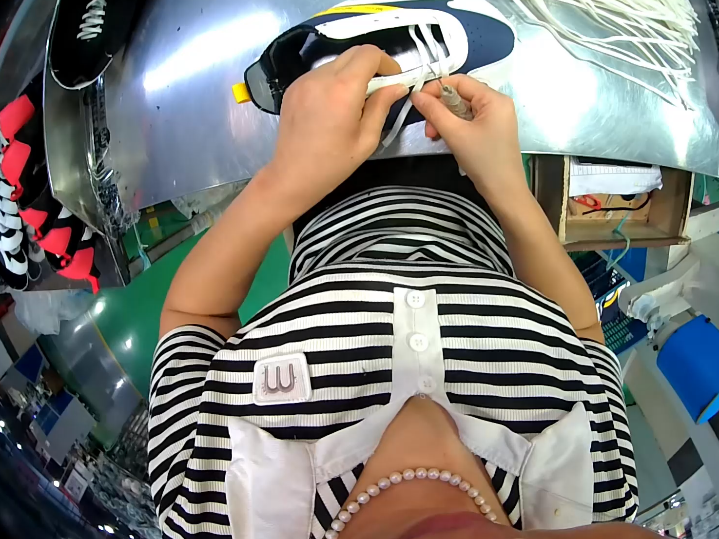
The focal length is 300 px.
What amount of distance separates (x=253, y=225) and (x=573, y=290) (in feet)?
0.99

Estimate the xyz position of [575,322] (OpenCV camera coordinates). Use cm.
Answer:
(22.0, 5.6, 24.5)

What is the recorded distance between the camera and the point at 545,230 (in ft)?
0.74

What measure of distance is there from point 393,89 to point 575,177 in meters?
0.34

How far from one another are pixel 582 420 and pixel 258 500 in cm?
19.6

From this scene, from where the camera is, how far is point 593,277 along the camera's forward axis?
0.91 metres

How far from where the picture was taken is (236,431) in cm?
15.4

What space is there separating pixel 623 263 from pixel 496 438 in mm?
756

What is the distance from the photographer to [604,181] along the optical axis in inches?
13.31

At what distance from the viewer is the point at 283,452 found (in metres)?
0.14

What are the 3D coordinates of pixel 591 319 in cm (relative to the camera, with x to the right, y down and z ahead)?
(25.0, 5.6, 25.0)

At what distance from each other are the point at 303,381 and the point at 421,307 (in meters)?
0.09

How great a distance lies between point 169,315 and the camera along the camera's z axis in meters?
0.28

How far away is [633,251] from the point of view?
52.4 centimetres

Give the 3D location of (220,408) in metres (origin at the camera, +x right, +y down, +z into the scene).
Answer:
(-0.094, 0.091, 0.168)

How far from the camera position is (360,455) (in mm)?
145

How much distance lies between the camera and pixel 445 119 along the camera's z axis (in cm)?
20.7

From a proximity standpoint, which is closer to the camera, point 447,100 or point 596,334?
point 447,100

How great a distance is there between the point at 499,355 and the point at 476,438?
2.09 inches
